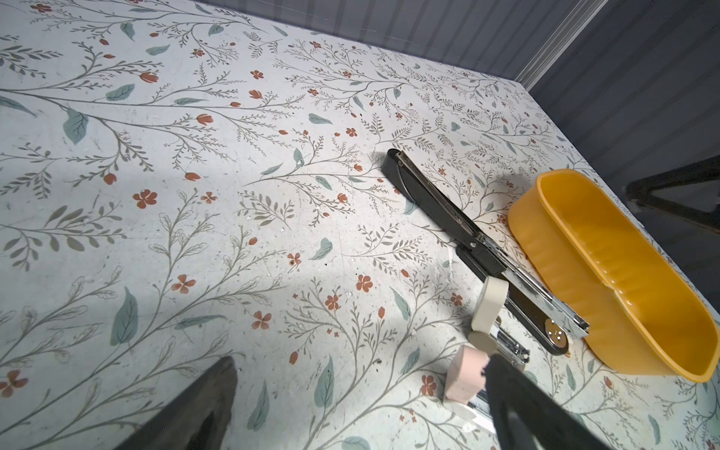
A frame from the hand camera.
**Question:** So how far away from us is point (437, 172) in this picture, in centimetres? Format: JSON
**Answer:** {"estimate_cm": 36.8}

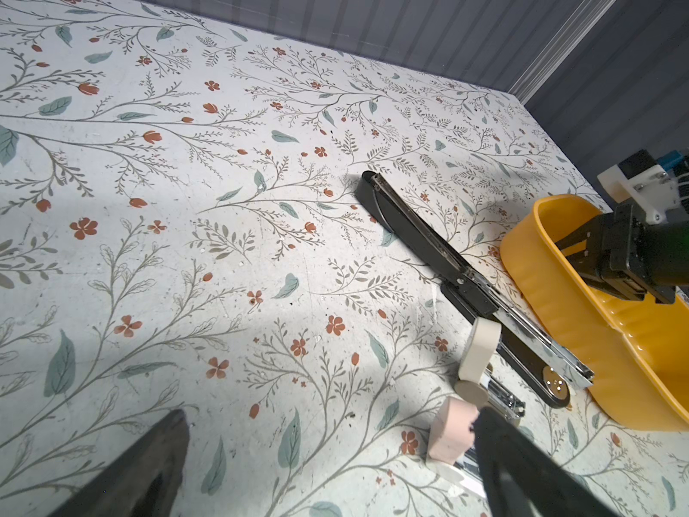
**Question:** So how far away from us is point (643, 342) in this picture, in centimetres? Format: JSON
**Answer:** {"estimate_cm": 37.6}

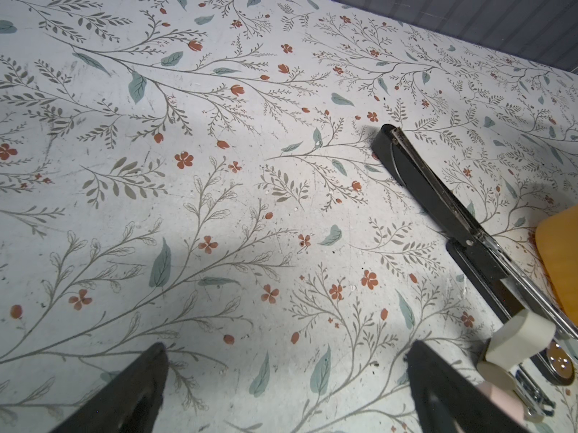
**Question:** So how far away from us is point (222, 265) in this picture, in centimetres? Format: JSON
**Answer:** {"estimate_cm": 19.4}

